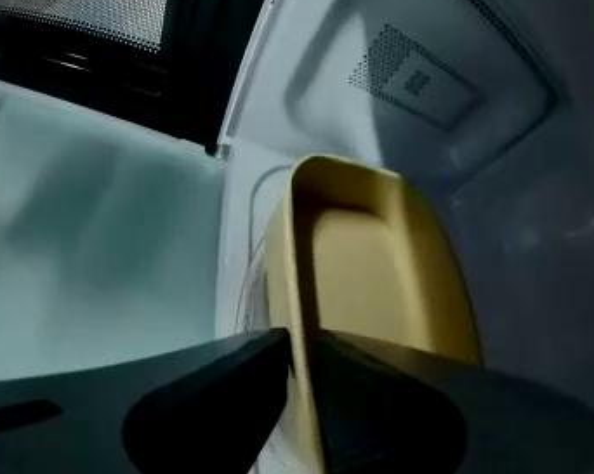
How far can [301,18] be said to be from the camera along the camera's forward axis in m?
0.126

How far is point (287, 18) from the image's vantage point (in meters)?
0.126

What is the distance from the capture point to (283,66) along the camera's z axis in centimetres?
15.8

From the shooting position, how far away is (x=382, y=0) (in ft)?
0.386

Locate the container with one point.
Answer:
(382, 275)

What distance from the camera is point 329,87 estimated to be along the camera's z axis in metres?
0.178

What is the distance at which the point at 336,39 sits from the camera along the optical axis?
14.2cm

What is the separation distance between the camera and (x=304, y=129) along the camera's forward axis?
215 mm

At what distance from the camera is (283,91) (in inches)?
6.99
